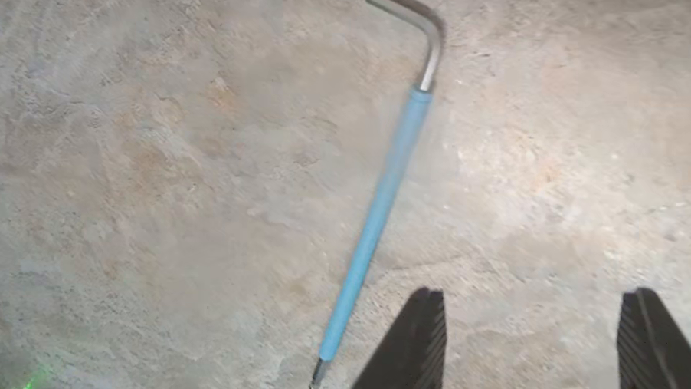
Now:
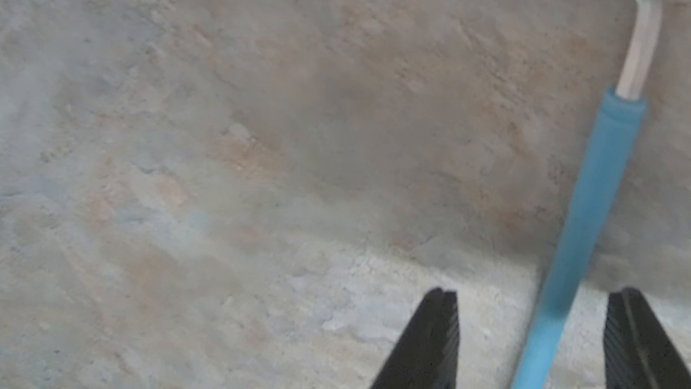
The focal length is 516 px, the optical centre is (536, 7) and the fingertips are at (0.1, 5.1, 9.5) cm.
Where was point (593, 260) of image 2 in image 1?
[404, 184]
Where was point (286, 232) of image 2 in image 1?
[236, 146]
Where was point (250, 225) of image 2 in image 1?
[216, 139]
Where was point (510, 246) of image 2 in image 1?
[361, 170]
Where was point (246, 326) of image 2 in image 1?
[199, 207]
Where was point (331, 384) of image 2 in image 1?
[245, 253]
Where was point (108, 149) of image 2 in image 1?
[142, 83]
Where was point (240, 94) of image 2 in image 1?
[225, 61]
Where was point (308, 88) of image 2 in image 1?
[263, 63]
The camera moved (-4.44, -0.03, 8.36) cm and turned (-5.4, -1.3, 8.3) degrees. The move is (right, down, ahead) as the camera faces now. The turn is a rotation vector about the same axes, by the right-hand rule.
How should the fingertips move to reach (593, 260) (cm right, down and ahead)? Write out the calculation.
Match in image 1: (404, 184)
Lens distortion: small
Without the rotation = (404, 184) rotated by (5.4, 1.3, -8.3) degrees = (442, 146)
Parallax in x = 442 - 593 = -151 px
Pixels from centre = 442 - 536 = -94 px
Depth = (focal length · move right - pixels from centre · move ahead) / parallax = (516 · (-4.44) - (-94) · 8.36) / (-151) = (-2291.04 - (-785.84)) / (-151) = -1505.2 / (-151) = 10.0 cm
Right of the camera ≈ 1.1 cm
Down from the camera ≈ 4.5 cm
From the fingertips = (right, down, depth) - fingertips = (1.1, 4.5, 10.0) - (0.1, 5.1, 9.5) = (1.0, -0.6, 0.5) cm
Between the fingers? maybe
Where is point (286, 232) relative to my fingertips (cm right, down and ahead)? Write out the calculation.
Match in image 1: (236, 146)
Lens distortion: small
Without the rotation = (236, 146) rotated by (5.4, 1.3, -8.3) degrees = (277, 133)
Parallax in y = 133 - 232 = -99 px
Pixels from centre = 133 - 7 = 126 px
Depth = (focal length · move down - pixels from centre · move ahead) / parallax = (516 · (-0.03) - 126 · 8.36) / (-99) = (-15.48 - 1053.36) / (-99) = -1068.84 / (-99) = 10.8 cm
Right of the camera ≈ -5.2 cm
Down from the camera ≈ 4.4 cm
From the fingertips = (right, down, depth) - fingertips = (-5.2, 4.4, 10.8) - (0.1, 5.1, 9.5) = (-5.3, -0.7, 1.3) cm
Between the fingers? no
